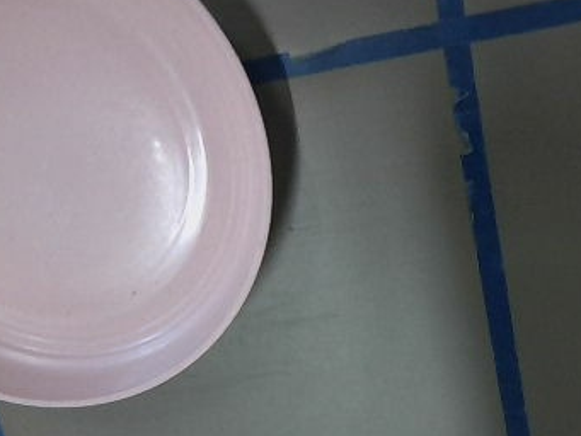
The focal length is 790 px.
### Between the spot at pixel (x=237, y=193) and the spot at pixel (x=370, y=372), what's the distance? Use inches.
3.8

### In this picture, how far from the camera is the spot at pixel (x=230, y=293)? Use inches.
12.9

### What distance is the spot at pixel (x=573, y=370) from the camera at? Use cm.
32.0

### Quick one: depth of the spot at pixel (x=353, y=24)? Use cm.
30.8

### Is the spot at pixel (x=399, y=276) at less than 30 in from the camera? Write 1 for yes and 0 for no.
1

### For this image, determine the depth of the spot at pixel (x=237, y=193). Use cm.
32.4

